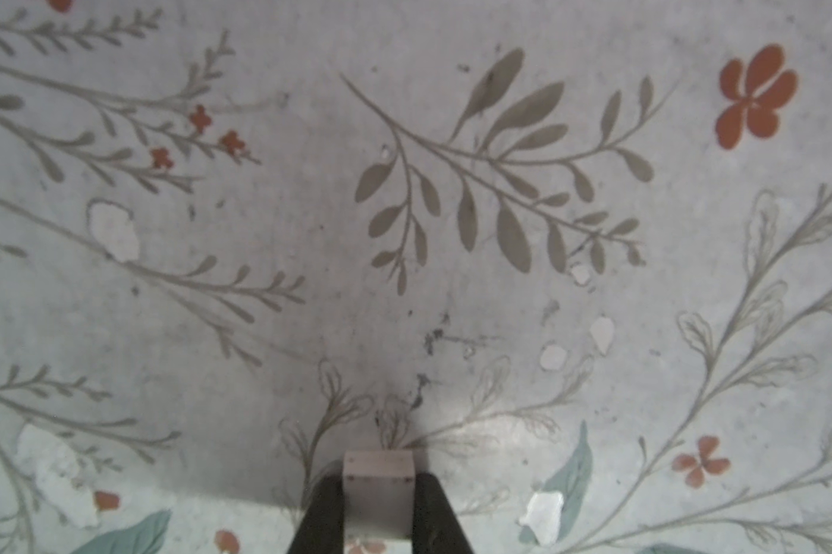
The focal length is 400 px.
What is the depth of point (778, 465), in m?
0.10
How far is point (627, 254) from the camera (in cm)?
8.1
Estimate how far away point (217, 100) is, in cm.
7.1
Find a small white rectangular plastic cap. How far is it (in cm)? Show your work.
Pixel: (377, 472)
Edges: (378, 450), (378, 538)
Span in pixels = 538 - 450 = 88 px
Physical span: about 2.1 cm
Depth = focal length * physical span / span in pixels = 400 * 2.1 / 88 = 9.5 cm
